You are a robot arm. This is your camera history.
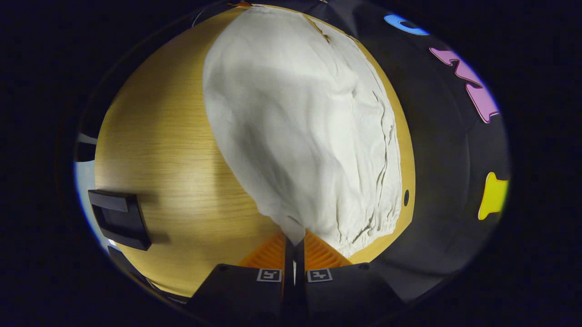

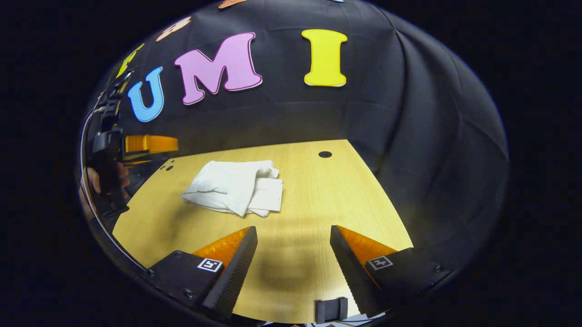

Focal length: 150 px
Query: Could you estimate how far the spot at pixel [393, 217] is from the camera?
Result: approx. 27.0 cm
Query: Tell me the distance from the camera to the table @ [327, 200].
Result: approx. 36.1 cm
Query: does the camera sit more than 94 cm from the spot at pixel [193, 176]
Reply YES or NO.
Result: NO
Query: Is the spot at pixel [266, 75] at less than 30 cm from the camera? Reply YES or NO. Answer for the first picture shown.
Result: YES
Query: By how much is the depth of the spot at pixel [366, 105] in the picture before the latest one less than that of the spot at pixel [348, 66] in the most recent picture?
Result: 14.6 cm
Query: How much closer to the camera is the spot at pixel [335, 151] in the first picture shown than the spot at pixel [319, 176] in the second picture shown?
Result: 27.0 cm
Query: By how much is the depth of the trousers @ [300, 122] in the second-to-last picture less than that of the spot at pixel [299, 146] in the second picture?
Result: 49.0 cm
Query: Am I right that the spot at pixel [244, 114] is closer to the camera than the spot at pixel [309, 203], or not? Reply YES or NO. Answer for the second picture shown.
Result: NO
